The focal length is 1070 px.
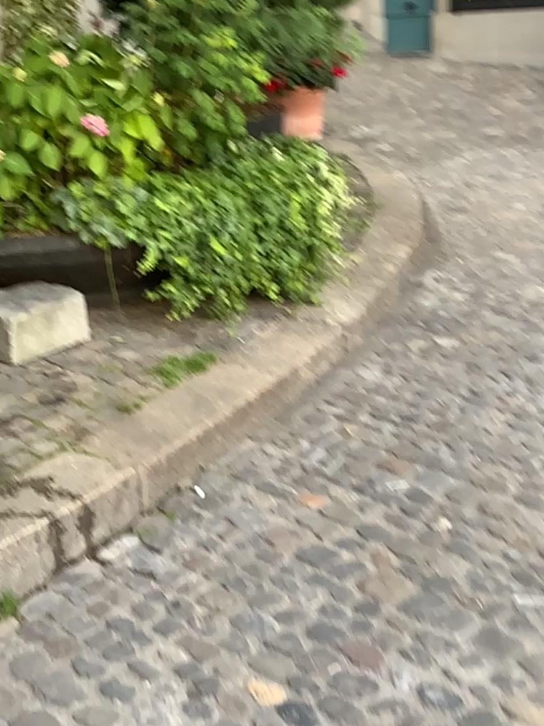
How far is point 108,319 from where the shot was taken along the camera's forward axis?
4491mm

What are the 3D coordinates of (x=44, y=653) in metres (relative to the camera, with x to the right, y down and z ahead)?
(-0.56, 0.72, 2.64)

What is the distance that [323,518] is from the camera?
125 inches

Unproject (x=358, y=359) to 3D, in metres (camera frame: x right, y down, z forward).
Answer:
(0.35, -0.02, 4.35)

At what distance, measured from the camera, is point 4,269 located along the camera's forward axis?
186 inches

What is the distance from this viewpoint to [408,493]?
3274 mm

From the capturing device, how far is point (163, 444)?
11.5ft

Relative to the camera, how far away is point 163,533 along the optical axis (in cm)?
318

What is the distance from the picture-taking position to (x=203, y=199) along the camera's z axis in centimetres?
428

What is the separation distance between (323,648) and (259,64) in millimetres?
2735

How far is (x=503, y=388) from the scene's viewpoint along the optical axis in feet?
13.1

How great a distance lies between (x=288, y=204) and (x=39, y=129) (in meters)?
1.09

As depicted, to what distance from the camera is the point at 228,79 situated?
4.24 metres

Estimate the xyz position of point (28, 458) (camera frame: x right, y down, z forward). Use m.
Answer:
(-0.77, 0.30, 3.37)

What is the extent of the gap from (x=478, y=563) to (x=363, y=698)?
65 centimetres
